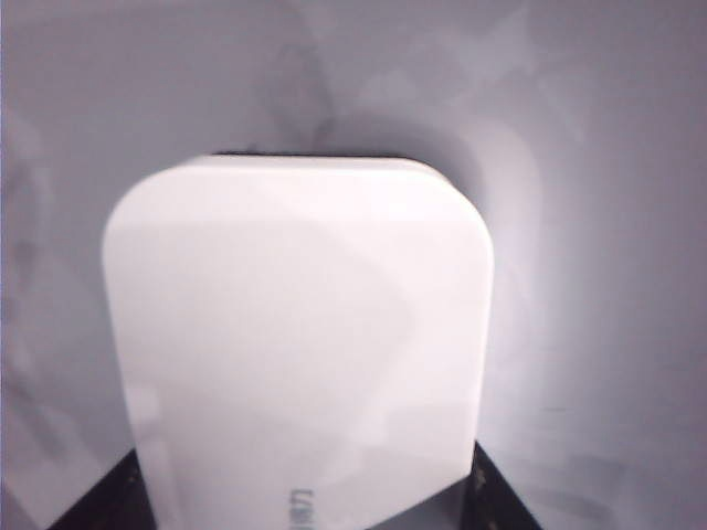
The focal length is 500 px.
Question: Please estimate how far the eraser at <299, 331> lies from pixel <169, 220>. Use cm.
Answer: 2.7 cm

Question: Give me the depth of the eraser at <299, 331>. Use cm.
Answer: 8.3 cm

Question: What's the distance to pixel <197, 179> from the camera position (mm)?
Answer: 73 mm

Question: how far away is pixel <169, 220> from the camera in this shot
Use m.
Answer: 0.075 m

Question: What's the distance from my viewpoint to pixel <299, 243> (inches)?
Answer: 3.1 in

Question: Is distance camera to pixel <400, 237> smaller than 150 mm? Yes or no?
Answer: Yes

